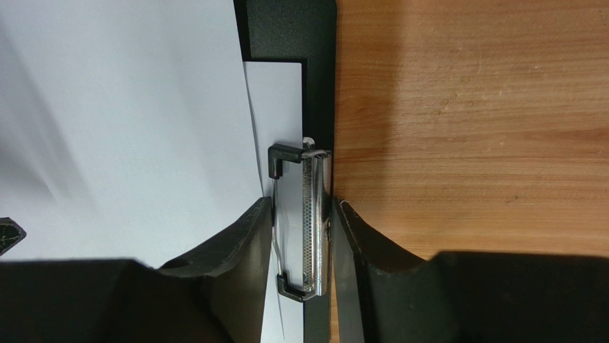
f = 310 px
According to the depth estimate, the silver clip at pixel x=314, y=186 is 6 in from the camera.
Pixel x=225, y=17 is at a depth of 5 in.
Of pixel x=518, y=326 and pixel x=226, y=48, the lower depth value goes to pixel x=518, y=326.
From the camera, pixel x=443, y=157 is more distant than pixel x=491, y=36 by 1 in.
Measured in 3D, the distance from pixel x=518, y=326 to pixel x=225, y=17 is 5 in.
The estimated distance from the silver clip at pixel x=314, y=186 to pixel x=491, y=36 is 4 in.
